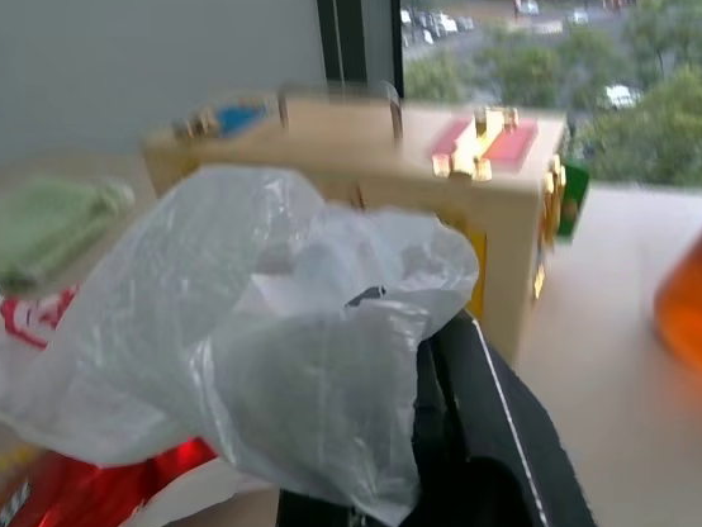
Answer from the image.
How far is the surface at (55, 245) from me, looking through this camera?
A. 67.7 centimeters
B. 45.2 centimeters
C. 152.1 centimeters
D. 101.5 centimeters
B
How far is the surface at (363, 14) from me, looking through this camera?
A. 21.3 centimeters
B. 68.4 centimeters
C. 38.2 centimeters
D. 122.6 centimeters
B
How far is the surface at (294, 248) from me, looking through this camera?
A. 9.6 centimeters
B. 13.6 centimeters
A
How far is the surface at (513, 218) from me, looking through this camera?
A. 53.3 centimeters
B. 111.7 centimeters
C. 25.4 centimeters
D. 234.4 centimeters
C
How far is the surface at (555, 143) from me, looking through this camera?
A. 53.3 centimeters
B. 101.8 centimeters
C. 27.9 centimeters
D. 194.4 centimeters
C
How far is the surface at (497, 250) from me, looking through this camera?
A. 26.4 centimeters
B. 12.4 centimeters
A
